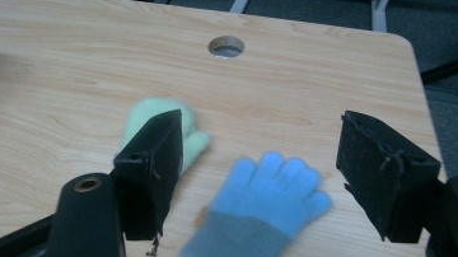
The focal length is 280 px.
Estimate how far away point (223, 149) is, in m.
0.280
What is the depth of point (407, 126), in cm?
29.7
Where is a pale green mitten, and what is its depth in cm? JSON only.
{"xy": [150, 107], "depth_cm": 28.2}
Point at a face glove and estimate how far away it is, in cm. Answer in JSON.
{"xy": [269, 201], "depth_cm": 23.4}
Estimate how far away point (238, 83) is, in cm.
33.8
